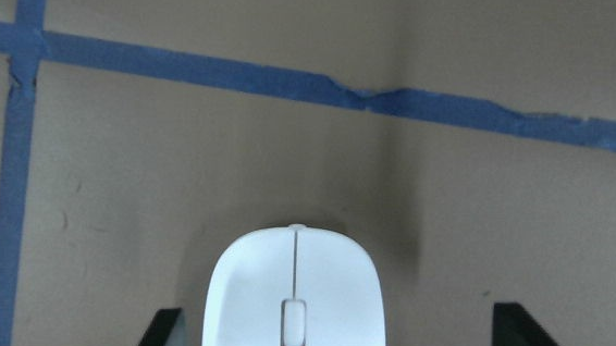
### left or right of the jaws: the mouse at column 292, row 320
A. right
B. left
B

